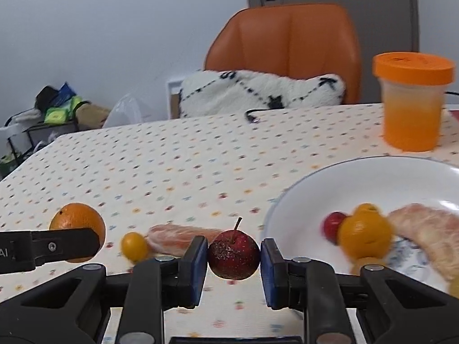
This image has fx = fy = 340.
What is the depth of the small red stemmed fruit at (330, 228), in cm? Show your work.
Real size: about 2.3 cm
Edge pixels: (327, 239), (337, 211)
Size in the image = sqrt((337 - 327)^2 + (239 - 211)^2) = 30 px
Depth = focal length * real size / size in the image = 340 * 2.3 / 30 = 26.1 cm
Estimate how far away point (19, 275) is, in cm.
26.3
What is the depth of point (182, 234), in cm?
26.5
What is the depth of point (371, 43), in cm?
157.8
